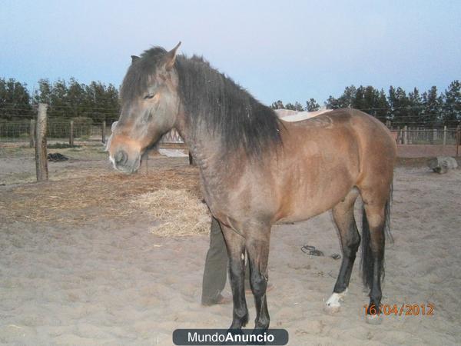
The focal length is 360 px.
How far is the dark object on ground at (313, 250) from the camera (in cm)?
475.0
